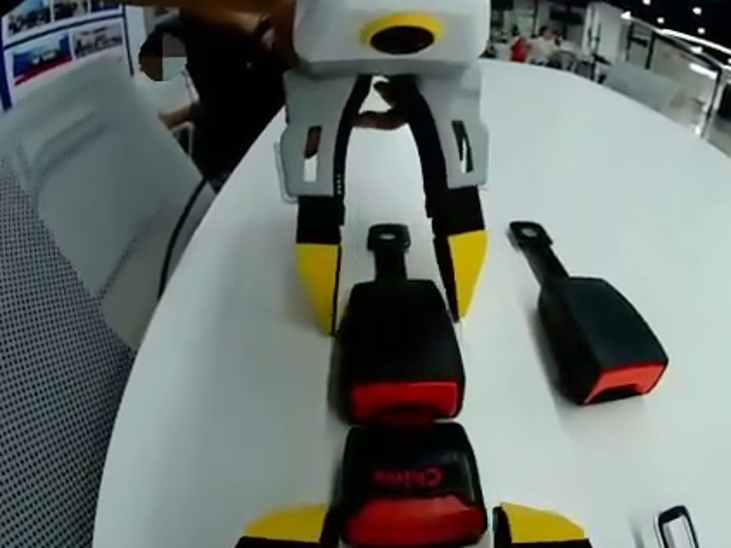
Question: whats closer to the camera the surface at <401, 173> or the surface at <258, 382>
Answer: The surface at <258, 382>.

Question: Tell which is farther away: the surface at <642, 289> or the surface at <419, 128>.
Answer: The surface at <642, 289>.

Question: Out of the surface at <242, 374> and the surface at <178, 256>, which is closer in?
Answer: The surface at <242, 374>.

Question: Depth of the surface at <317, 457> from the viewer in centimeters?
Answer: About 14.7 cm.

